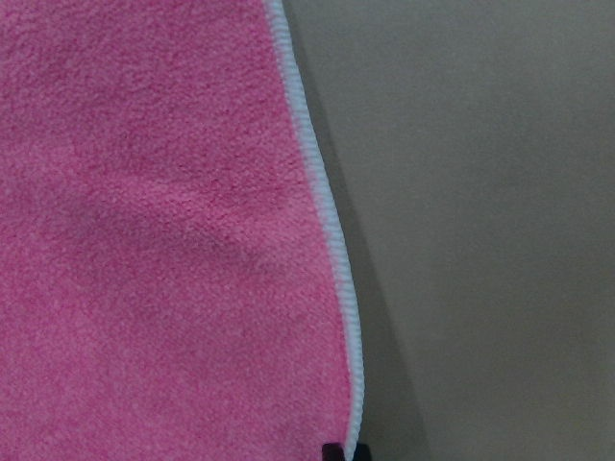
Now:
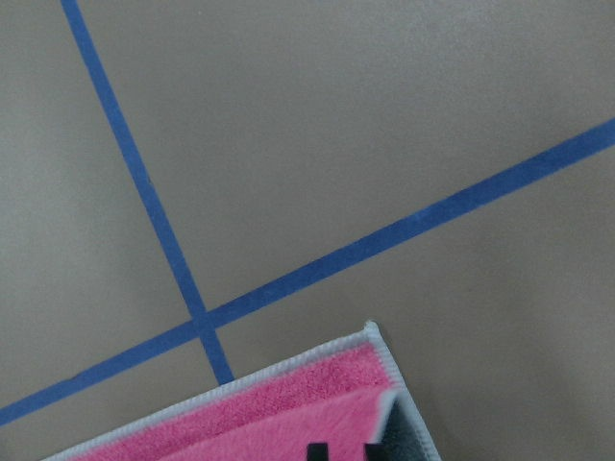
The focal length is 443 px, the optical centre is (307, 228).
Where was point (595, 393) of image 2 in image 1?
[539, 22]
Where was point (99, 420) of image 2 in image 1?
out of view
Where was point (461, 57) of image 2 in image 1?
out of view
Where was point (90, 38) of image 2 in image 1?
out of view
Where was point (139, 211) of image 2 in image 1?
out of view
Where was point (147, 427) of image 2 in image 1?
out of view
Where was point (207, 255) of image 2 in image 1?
out of view
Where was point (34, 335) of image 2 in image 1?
out of view
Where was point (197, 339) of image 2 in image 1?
out of view
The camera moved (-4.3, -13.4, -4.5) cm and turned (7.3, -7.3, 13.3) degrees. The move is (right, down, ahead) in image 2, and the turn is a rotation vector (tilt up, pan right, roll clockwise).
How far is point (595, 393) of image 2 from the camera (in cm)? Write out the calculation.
Same point in image 1: (539, 22)
Lens distortion: small
Corrected for the turn = (539, 22) rotated by (-7.3, 7.3, -13.3) degrees = (550, 21)
Parallax in y = 21 - 393 = -372 px
Pixels from centre = 21 - 228 = -207 px
Depth = (focal length * move down - pixels from centre * move ahead) / parallax = (443 * (-13.4) - (-207) * (-4.5)) / (-372) = (-5936.2 - 931.5) / (-372) = -6867.7 / (-372) = 18.5 cm
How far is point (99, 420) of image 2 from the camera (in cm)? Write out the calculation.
Same point in image 1: out of view, so can't triangulate
Depth ~ 25.8 cm
